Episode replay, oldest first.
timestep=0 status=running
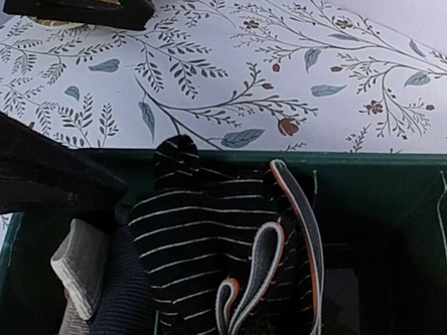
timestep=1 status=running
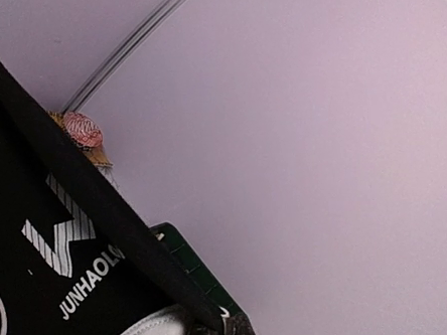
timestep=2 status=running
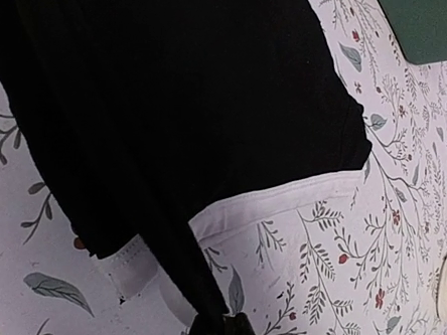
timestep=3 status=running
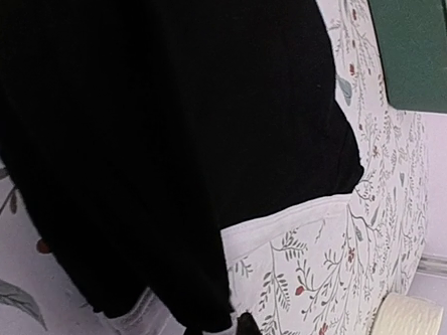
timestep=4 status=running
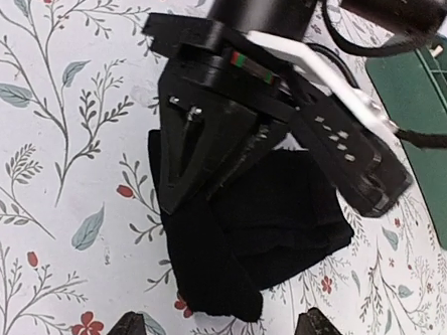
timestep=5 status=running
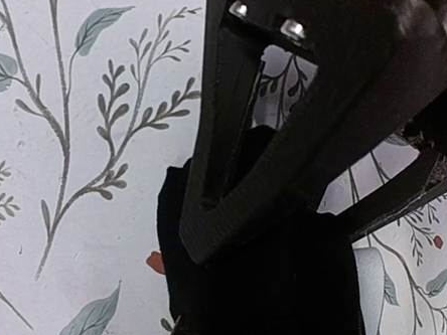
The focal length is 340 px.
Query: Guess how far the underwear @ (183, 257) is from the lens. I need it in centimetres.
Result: Roughly 10.0 centimetres
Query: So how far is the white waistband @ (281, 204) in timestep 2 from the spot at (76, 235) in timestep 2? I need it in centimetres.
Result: Roughly 11.2 centimetres
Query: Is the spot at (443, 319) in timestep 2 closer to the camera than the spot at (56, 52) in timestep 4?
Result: No
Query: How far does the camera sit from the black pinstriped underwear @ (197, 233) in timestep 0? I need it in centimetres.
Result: Roughly 9.3 centimetres
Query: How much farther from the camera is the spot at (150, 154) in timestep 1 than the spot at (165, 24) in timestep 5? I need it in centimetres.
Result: 73.5 centimetres
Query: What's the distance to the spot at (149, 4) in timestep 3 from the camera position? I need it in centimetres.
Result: Roughly 11.0 centimetres
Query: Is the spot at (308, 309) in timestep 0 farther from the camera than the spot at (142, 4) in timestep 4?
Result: No
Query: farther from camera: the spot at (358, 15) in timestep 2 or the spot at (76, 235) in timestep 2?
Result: The spot at (358, 15) in timestep 2
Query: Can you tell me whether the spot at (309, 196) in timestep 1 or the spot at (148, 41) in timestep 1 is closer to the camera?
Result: The spot at (309, 196) in timestep 1
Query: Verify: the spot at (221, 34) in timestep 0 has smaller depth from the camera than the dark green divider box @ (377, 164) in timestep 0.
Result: No
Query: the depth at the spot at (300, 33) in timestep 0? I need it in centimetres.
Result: Roughly 30.0 centimetres
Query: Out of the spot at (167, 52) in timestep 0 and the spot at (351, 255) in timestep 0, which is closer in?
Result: The spot at (351, 255) in timestep 0
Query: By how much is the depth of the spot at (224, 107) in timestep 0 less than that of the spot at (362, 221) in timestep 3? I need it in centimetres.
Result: 5.2 centimetres
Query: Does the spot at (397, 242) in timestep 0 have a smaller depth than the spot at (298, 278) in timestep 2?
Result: Yes
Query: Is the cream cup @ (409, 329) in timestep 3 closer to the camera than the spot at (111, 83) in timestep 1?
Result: Yes
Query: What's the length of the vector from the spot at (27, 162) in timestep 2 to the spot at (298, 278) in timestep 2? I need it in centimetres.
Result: Roughly 16.4 centimetres
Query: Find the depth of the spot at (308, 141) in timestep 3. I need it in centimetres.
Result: Roughly 17.5 centimetres
